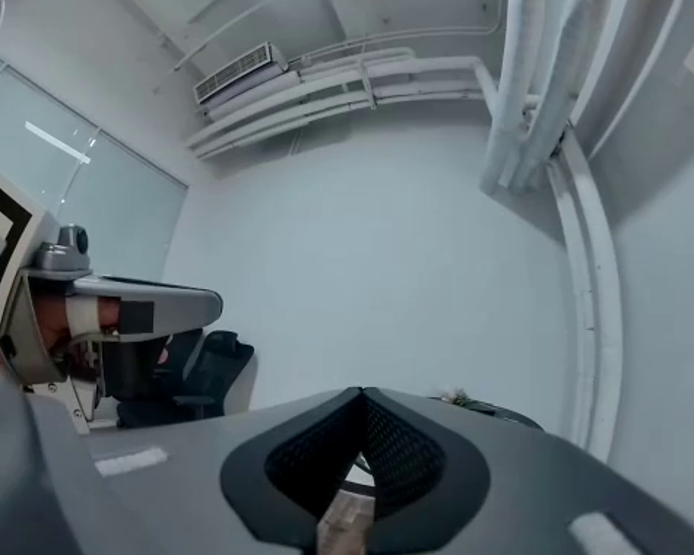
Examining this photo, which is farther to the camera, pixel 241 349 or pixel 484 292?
pixel 241 349

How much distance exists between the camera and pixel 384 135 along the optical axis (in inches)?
64.37

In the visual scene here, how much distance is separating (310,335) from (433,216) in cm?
109.1

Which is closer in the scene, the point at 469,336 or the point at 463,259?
the point at 469,336

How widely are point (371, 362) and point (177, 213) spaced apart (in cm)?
228.7

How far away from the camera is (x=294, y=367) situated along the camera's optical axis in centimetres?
137.2

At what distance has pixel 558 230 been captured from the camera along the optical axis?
39.28 inches

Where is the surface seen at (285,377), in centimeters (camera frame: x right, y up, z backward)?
(-41.5, -66.1, -137.7)

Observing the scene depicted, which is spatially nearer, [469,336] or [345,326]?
[469,336]

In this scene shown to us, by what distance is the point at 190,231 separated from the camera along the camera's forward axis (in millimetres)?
2049

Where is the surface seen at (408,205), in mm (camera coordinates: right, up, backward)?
(402, 484, -1393)

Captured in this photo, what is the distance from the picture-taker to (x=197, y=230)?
6.975 ft

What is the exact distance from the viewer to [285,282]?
1567 millimetres

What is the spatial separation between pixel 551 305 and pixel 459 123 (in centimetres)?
151.3

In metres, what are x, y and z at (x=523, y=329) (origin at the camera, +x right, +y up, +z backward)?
(0.948, -0.280, -0.959)

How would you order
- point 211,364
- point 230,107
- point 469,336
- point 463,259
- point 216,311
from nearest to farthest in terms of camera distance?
point 216,311, point 469,336, point 463,259, point 211,364, point 230,107

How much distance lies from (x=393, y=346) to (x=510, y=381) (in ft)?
2.213

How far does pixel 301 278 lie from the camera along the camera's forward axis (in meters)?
1.527

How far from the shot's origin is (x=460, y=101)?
148.6 centimetres

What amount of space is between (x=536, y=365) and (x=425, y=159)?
151.5 cm

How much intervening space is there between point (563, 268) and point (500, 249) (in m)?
0.410

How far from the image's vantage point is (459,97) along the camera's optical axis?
1.197m

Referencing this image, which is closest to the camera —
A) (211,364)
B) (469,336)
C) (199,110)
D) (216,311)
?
(216,311)
